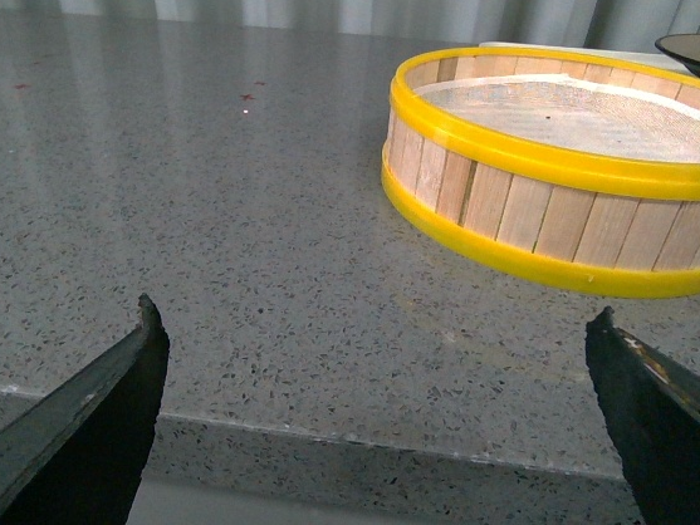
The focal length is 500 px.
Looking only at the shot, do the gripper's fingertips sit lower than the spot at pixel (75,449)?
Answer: No
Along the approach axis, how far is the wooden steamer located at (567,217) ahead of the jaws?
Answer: 117 millimetres
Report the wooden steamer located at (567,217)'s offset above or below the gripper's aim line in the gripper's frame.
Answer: Down by 36 millimetres
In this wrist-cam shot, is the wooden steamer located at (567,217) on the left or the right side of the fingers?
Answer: Right
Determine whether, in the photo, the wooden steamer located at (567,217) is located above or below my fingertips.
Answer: Above
